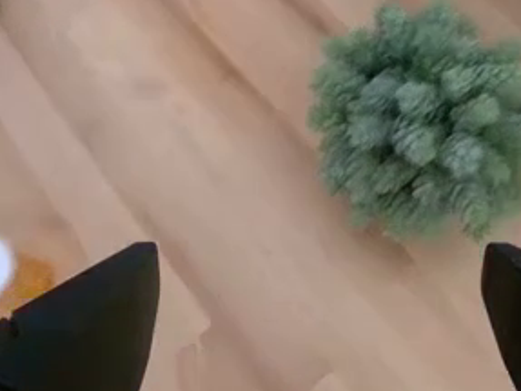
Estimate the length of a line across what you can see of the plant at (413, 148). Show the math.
Physical size ≈ 13.2 cm
Edge pixels: (377, 224), (473, 24)
Apparent size = √((473 - 377)² + (224 - 24)²) = 222 px
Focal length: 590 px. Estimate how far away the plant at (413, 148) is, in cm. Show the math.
Depth = focal length × physical size / apparent size = 590 × 13.2 / 222 = 35.1 cm
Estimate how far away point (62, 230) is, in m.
0.469
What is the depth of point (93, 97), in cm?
50.5
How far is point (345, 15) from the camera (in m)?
0.501
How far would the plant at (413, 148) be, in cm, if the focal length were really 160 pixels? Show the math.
Depth = focal length × physical size / apparent size = 160 × 13.2 / 222 = 9.5 cm
